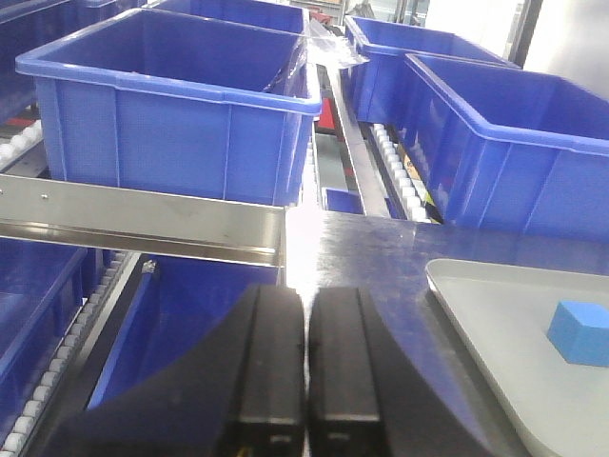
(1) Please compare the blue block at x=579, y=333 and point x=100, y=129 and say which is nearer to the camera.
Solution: blue block at x=579, y=333
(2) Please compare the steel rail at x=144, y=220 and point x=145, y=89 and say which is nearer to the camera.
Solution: point x=145, y=89
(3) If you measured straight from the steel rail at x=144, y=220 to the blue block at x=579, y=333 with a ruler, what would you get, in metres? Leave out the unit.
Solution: 0.498
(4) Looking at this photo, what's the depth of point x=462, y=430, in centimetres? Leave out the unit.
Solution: 7.0
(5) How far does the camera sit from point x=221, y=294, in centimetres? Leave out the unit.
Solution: 121.0
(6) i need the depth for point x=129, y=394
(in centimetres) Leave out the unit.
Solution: 7.1
